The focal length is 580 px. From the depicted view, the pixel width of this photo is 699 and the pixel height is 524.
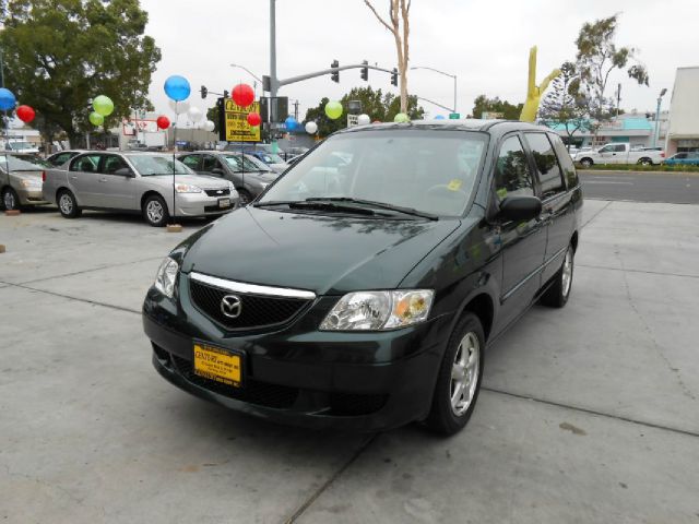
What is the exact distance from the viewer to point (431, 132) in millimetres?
3957

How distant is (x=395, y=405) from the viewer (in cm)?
254

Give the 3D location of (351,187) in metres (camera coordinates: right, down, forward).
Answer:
(0.01, -0.49, 3.78)

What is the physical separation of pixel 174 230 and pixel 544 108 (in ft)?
132

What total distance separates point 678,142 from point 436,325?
5651cm

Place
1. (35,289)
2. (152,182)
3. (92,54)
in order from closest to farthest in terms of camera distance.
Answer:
(35,289) < (152,182) < (92,54)

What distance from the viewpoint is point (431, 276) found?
270cm

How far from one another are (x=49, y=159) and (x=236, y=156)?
4.90m

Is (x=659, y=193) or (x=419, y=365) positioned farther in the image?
(x=659, y=193)

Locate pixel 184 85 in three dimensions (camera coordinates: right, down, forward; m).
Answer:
(-3.41, -3.64, 11.92)

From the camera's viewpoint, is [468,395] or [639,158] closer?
[468,395]

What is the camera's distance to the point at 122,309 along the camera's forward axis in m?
5.26

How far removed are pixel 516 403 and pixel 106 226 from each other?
30.9ft

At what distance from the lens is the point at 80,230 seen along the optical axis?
1028cm

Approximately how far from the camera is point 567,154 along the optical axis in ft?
18.6

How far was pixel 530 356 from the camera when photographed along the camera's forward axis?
4277 millimetres

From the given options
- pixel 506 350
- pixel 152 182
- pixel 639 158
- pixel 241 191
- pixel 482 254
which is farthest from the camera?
pixel 639 158

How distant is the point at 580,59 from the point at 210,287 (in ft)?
162

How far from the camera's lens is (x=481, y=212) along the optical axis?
331 centimetres

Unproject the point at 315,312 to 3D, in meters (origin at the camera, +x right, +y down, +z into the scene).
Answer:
(-0.15, 0.22, 2.54)

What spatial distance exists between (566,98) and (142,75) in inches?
1215

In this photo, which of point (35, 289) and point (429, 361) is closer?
point (429, 361)

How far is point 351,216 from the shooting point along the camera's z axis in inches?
132
